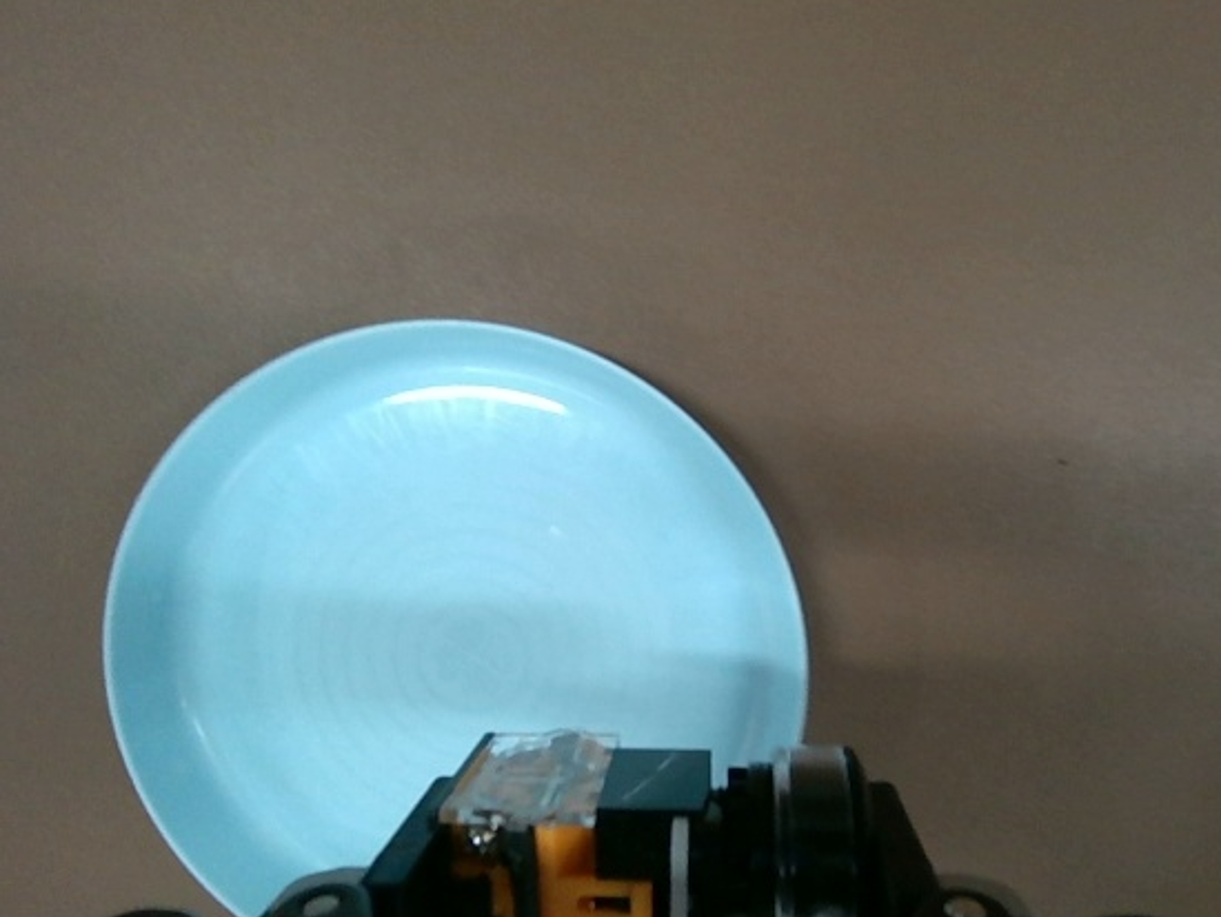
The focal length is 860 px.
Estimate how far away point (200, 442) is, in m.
0.219
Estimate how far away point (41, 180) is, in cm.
22.6
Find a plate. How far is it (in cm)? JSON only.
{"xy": [431, 533], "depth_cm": 23.6}
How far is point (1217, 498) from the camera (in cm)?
24.0
